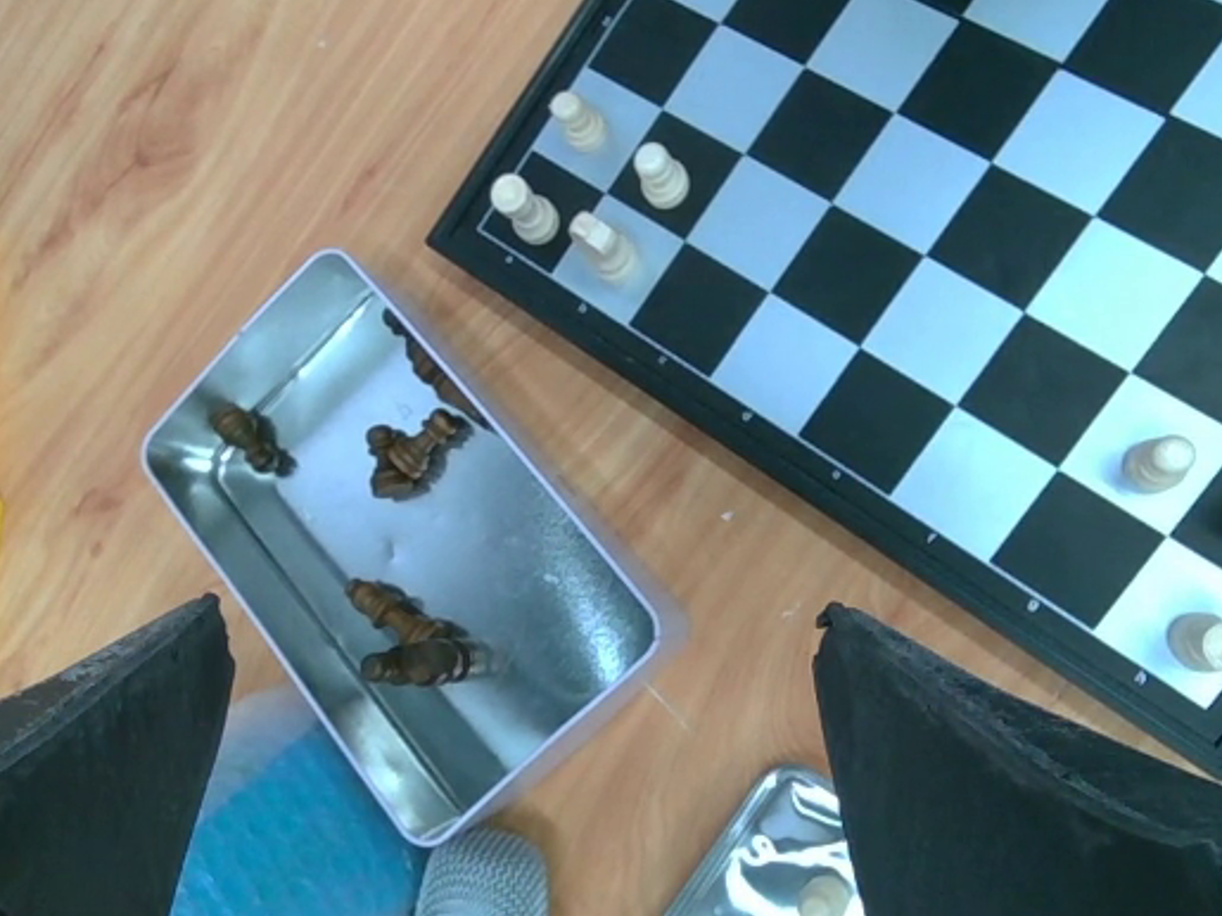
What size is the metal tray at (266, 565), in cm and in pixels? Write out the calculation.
Actual size ≈ 19.6 cm
Edges: (221, 352), (552, 746)
Size in pixels = √((552 − 221)² + (746 − 352)²) = 515 px
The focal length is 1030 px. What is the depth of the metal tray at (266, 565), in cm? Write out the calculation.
Distance from the camera = focal length × actual size / size in pixels = 1030 × 19.6 / 515 = 39.2 cm
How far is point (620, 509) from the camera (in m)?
0.38
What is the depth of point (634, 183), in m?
0.37
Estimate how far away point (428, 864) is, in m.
0.36
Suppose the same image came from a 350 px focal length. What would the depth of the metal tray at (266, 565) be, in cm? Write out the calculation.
Distance from the camera = focal length × actual size / size in pixels = 350 × 19.6 / 515 = 13.3 cm
